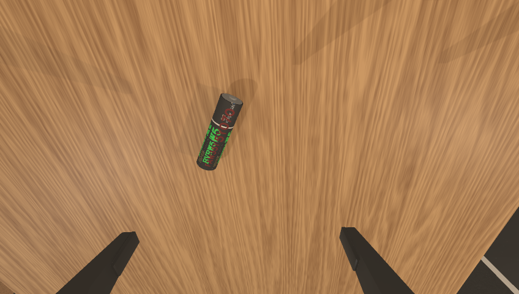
From the wrist camera view, how far is the battery from the fingertips? Use a full sentence.
Right now, the battery is 8.4 cm from the gripper tips.
The spot at pixel column 263, row 233: nearer than 7 cm to the end effector's fingertips? Yes or no?
No
In the wrist cam, what up/down offset separates the end effector's pointing axis from the spot at pixel column 172, row 0? Use a full sentence.
The gripper-frame vertical offset from the gripper line to the spot at pixel column 172, row 0 comes out to 10.5 cm up.
Tell me the sideways distance I'd have to cover to line up with the spot at pixel column 172, row 0. Use a full sentence.
The side-to-side move that centers the gripper on the spot at pixel column 172, row 0 is 4.5 cm left.
Estimate how far the spot at pixel column 445, row 162 sits to the left or right of the gripper tips. Use a full sentence.
The TCP must translate sideways to align with the spot at pixel column 445, row 162, by 18.8 cm right.
how far forward along the approach axis is the spot at pixel column 172, row 0 relative to the finger tips
Use a full sentence.
The axial distance from the jaws to the spot at pixel column 172, row 0 is 9.6 cm.
